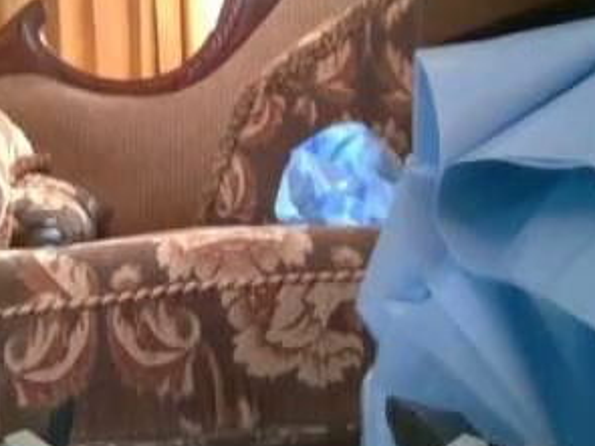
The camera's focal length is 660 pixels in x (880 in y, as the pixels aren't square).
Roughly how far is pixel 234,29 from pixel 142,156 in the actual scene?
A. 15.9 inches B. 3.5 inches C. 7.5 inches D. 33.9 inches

A

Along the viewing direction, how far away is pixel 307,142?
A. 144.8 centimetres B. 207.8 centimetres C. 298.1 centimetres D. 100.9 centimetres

A

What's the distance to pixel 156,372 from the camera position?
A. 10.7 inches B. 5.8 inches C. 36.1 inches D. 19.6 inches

C

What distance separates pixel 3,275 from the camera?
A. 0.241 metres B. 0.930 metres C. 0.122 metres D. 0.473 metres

B

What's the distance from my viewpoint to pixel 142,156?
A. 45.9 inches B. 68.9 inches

B

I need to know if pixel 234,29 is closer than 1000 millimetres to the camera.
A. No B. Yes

A

